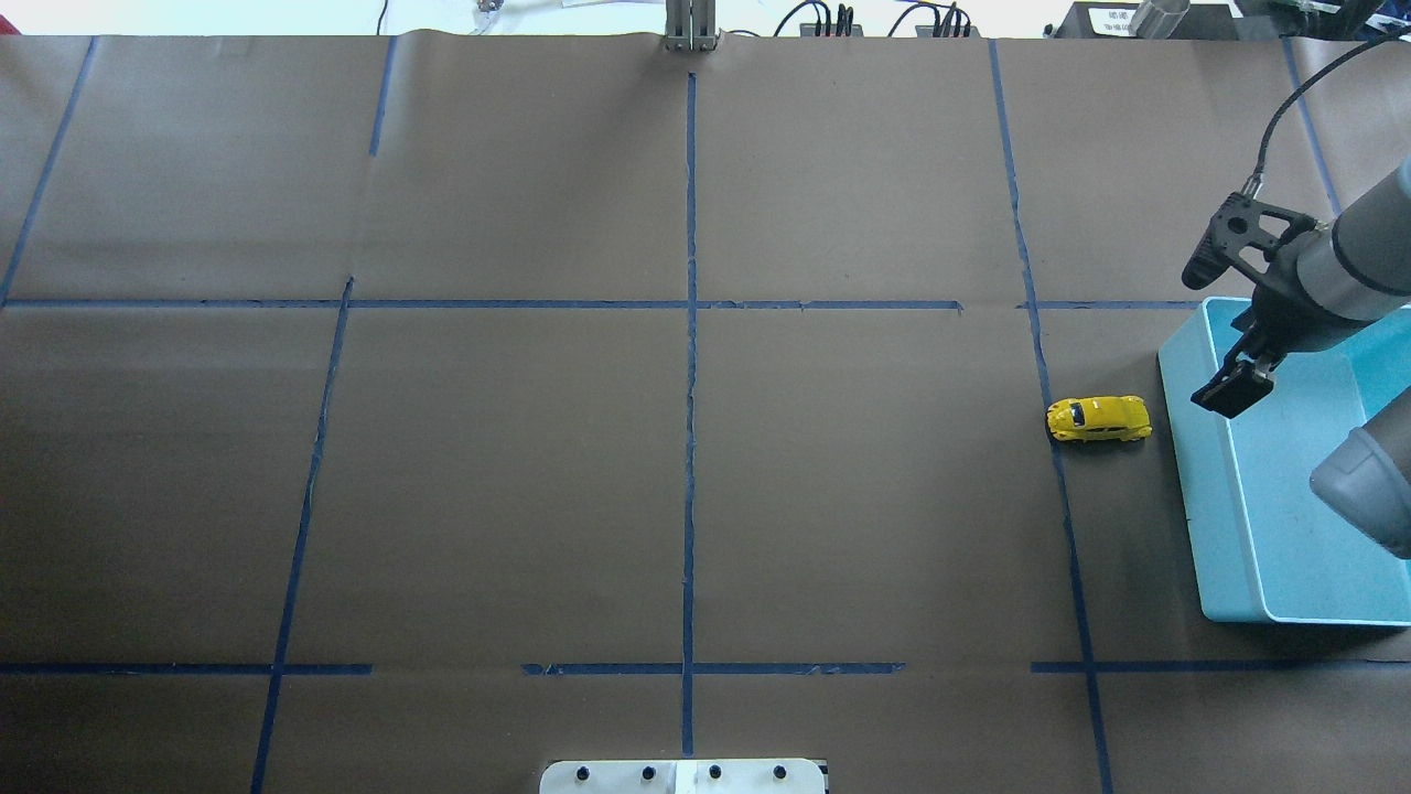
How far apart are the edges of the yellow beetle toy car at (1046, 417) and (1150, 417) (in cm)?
10.6
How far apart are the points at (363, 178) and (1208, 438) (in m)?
0.999
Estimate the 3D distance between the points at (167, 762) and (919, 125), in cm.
107.2
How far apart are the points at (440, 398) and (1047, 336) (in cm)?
69.4
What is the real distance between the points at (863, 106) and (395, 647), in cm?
84.1
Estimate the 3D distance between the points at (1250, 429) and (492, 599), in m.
0.834
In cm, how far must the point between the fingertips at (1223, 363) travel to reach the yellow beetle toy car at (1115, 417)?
11.3
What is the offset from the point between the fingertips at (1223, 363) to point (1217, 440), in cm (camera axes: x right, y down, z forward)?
1.0, 7.4, 2.3
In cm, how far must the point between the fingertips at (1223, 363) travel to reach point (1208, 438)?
8.6
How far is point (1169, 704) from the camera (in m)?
0.751
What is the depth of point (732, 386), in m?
0.861
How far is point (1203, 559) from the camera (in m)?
0.781
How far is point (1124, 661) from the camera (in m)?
0.765
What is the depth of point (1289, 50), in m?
1.037
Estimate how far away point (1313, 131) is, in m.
0.994
